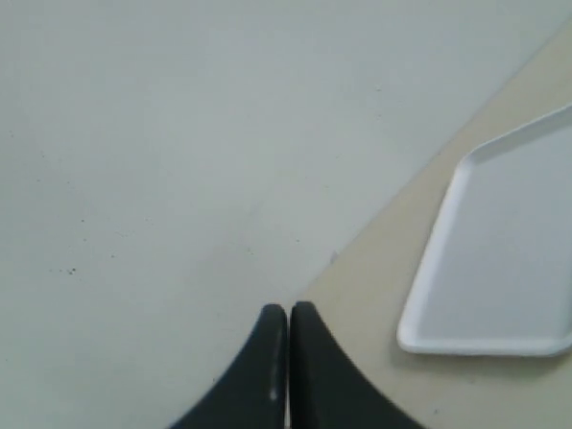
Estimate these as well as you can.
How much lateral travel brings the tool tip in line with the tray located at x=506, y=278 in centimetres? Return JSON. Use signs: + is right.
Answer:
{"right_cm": 18.7}
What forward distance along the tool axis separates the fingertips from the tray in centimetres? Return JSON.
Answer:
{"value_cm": 25.3}
